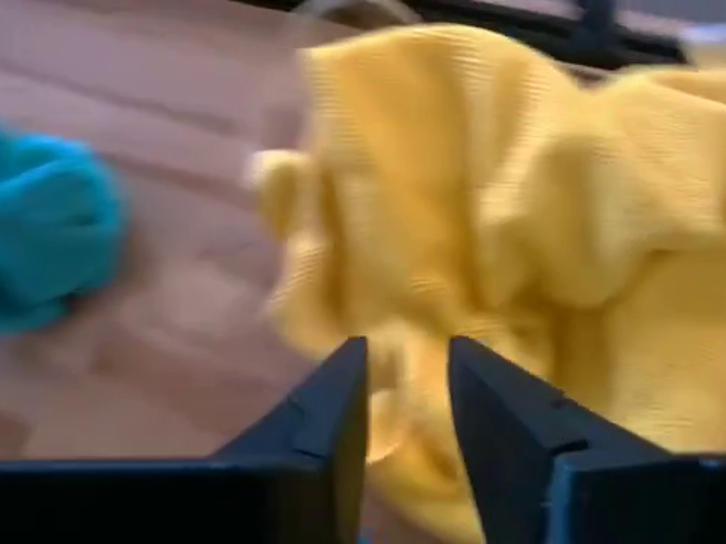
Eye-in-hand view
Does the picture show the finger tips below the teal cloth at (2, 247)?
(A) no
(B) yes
(B) yes
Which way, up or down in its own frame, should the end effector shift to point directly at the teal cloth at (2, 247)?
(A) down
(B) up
(A) down
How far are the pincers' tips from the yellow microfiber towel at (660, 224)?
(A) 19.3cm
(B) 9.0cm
(B) 9.0cm
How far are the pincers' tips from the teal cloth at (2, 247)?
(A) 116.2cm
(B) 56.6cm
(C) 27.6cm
(C) 27.6cm
